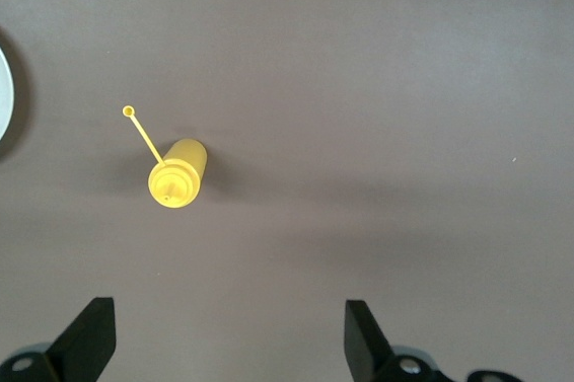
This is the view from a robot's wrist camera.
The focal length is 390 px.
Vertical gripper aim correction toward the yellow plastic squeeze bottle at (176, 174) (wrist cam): Up.
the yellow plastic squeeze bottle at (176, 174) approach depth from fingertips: 8 in.
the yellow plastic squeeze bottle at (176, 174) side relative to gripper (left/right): Left.
